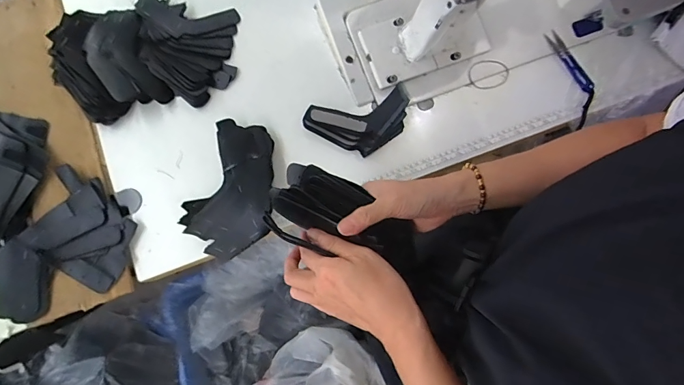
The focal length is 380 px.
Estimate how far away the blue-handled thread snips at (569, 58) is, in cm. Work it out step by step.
Opposite edges: (546, 34), (589, 93)
True size ≈ 12.3 cm
Size in the image = √((589 − 546)² + (93 − 34)²) = 73 px
Depth = focal length × true size ÷ size in the image = 380 × 12.3 ÷ 73 = 64.0 cm
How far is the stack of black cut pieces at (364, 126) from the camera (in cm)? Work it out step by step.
Opposite edges: (303, 126), (409, 100)
True size ≈ 17.2 cm
Size in the image = √((409 − 303)² + (126 − 100)²) = 109 px
Depth = focal length × true size ÷ size in the image = 380 × 17.2 ÷ 109 = 60.0 cm
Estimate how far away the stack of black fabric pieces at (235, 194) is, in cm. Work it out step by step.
Opposite edges: (249, 125), (218, 260)
True size ≈ 20.4 cm
Size in the image = √((249 − 218)² + (260 − 125)²) = 139 px
Depth = focal length × true size ÷ size in the image = 380 × 20.4 ÷ 139 = 55.8 cm
